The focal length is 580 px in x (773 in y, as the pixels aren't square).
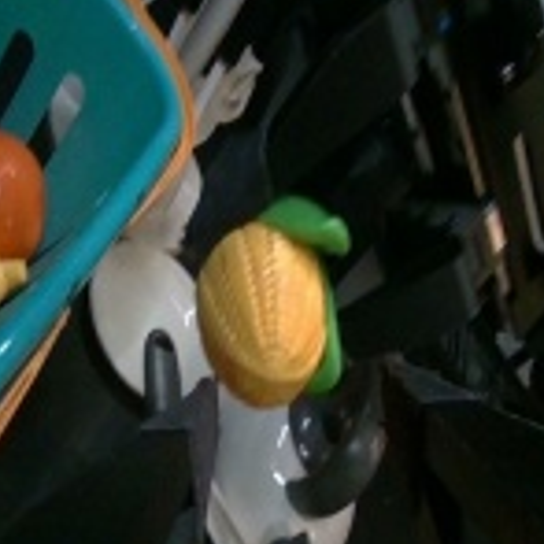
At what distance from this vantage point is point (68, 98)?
1.084 feet

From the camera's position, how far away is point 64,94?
0.330 meters

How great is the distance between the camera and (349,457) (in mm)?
317

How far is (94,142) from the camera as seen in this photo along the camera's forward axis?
32.9 centimetres

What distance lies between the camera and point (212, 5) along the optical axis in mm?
378
